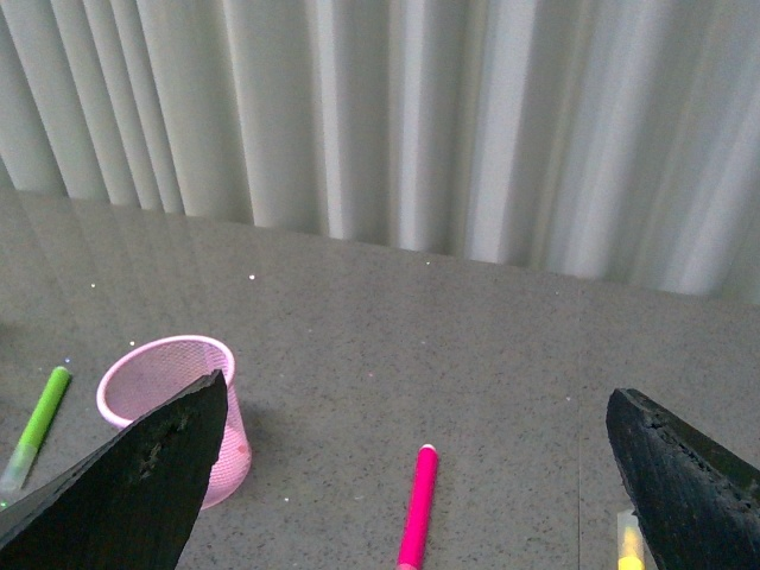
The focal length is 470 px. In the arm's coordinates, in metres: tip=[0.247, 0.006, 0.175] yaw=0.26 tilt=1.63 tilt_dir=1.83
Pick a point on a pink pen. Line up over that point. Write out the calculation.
Pink pen: at (416, 531)
Spot straight below the gripper: below the image
Gap right in the image ≈ 0.010 m
Gap up in the image ≈ 0.134 m
Image right, in the arm's axes = (cos(yaw), sin(yaw)) = (cos(0.26), sin(0.26)) = (0.966, 0.257)
Image up, in the arm's axes = (-sin(yaw), cos(yaw)) = (-0.257, 0.966)
Move = gap right * image right + gap up * image up = 0.010 * (0.966, 0.257) + 0.134 * (-0.257, 0.966) = (-0.025, 0.132) m
New position = tip + move = (0.247, 0.006) + (-0.025, 0.132) = (0.222, 0.138) m
Length of the move = sqrt((-0.025)^2 + 0.132^2) = 0.134 m
Lined up to begin with (within 0.02 m)? 0.134 >= 0.02, so no
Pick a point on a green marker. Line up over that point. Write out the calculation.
Green marker: at (32, 438)
Spot straight below the gripper: below the image
Gap right in the image ≈ -0.307 m
Gap up in the image ≈ 0.215 m
Image right, in the arm's axes = (cos(yaw), sin(yaw)) = (cos(0.26), sin(0.26)) = (0.966, 0.257)
Image up, in the arm's axes = (-sin(yaw), cos(yaw)) = (-0.257, 0.966)
Move = gap right * image right + gap up * image up = -0.307 * (0.966, 0.257) + 0.215 * (-0.257, 0.966) = (-0.352, 0.129) m
New position = tip + move = (0.247, 0.006) + (-0.352, 0.129) = (-0.105, 0.135) m
Length of the move = sqrt((-0.352)^2 + 0.129^2) = 0.375 m
Lined up to begin with (within 0.02 m)? 0.375 >= 0.02, so no
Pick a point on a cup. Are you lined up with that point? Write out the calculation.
Cup: at (159, 368)
Spot straight below the gripper: below the image
Gap right in the image ≈ -0.181 m
Gap up in the image ≈ 0.214 m
Image right, in the arm's axes = (cos(yaw), sin(yaw)) = (cos(0.26), sin(0.26)) = (0.966, 0.257)
Image up, in the arm's axes = (-sin(yaw), cos(yaw)) = (-0.257, 0.966)
Move = gap right * image right + gap up * image up = -0.181 * (0.966, 0.257) + 0.214 * (-0.257, 0.966) = (-0.230, 0.160) m
New position = tip + move = (0.247, 0.006) + (-0.230, 0.160) = (0.017, 0.166) m
Length of the move = sqrt((-0.230)^2 + 0.160^2) = 0.280 m
Lined up (within 0.02 m)? 0.280 >= 0.02, so no
